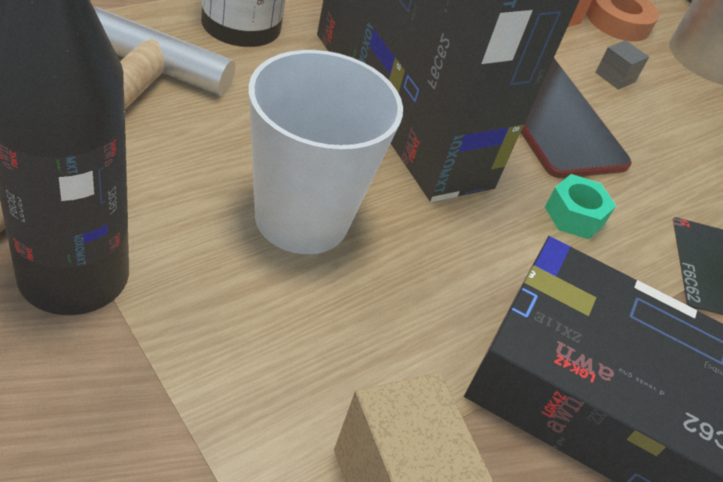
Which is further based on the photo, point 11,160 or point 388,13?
point 388,13

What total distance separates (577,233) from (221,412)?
0.278 m

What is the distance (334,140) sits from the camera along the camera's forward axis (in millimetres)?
494

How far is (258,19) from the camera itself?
1.970ft

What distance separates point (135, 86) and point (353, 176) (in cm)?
19.2

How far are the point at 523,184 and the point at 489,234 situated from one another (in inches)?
2.56

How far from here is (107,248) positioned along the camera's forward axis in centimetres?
39.9

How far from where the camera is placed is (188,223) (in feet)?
1.583

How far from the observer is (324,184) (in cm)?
42.9

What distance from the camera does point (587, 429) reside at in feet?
1.326

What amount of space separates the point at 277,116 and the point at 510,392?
0.210 m

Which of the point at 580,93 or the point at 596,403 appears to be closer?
the point at 596,403

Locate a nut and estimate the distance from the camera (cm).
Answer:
(578,215), 53.2 cm

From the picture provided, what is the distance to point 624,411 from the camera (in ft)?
1.289

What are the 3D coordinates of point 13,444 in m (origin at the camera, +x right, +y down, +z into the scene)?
(-0.164, 0.096, 0.370)

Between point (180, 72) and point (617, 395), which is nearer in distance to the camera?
point (617, 395)

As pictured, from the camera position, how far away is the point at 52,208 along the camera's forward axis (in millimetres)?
362

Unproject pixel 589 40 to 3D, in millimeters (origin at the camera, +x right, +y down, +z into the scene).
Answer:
(212, -187, 729)
